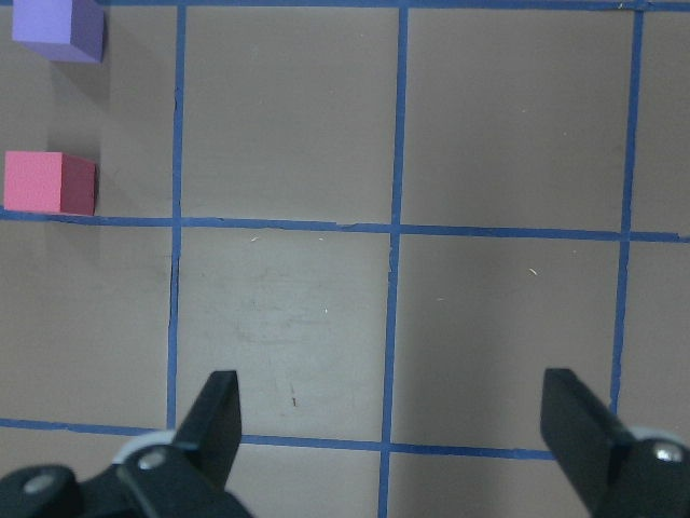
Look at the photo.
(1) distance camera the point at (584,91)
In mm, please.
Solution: 523
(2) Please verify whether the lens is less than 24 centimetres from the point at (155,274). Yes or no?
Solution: no
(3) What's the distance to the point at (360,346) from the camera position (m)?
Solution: 0.546
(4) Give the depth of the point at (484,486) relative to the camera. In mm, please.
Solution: 545
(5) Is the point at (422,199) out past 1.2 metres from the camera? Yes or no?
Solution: no
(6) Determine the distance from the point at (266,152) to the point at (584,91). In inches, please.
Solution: 13.4
